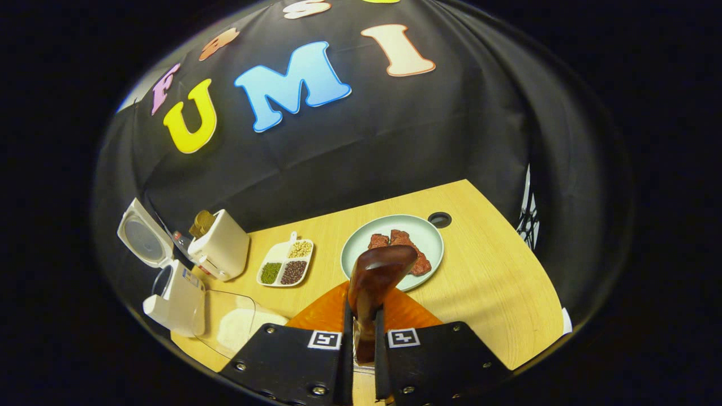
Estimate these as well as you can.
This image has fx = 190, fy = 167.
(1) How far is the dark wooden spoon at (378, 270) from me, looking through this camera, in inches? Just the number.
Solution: 2.8
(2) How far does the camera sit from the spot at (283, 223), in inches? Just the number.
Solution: 26.8
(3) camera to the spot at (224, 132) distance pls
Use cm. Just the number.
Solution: 46.4
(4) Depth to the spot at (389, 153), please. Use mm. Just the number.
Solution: 547
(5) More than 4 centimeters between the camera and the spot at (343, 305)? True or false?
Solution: true
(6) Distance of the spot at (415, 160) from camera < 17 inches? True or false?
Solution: false
